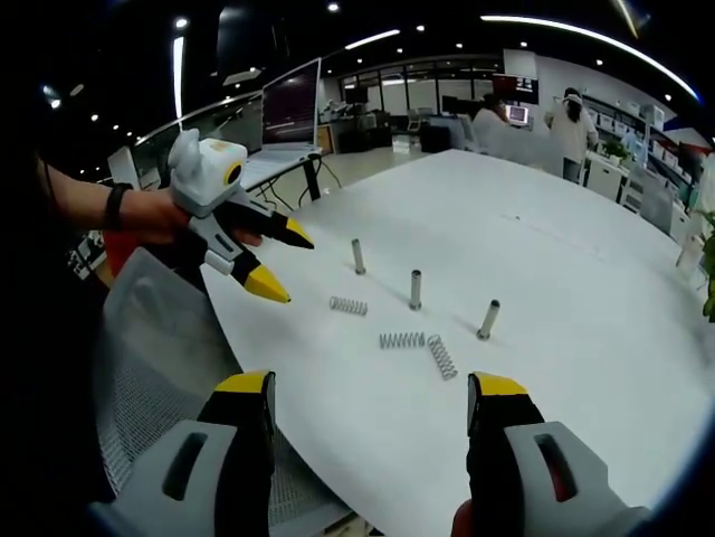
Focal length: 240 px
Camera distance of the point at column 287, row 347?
around 28.2 cm
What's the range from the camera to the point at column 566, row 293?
around 27.6 cm
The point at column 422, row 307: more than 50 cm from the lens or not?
no
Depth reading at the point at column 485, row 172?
around 72.6 cm
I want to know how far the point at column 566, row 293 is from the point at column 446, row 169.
around 63.7 cm
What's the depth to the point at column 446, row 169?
around 76.4 cm
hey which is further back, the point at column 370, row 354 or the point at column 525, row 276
the point at column 525, row 276
